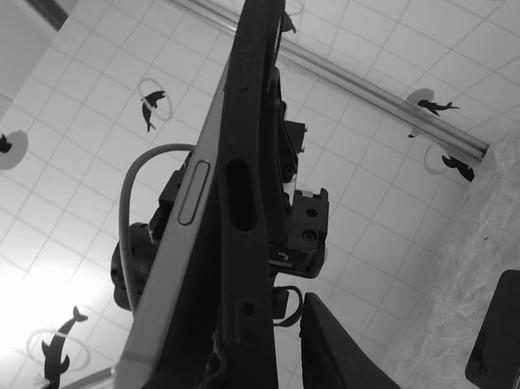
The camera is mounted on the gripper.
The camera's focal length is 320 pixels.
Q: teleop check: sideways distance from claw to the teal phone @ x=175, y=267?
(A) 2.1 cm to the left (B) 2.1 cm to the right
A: (A)
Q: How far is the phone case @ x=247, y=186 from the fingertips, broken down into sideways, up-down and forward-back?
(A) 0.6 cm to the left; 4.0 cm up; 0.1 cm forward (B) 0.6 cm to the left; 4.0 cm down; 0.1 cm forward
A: (A)
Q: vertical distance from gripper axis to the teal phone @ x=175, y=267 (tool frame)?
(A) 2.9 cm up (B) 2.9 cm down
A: (A)
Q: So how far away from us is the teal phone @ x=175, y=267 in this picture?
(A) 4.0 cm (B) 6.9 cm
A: (B)
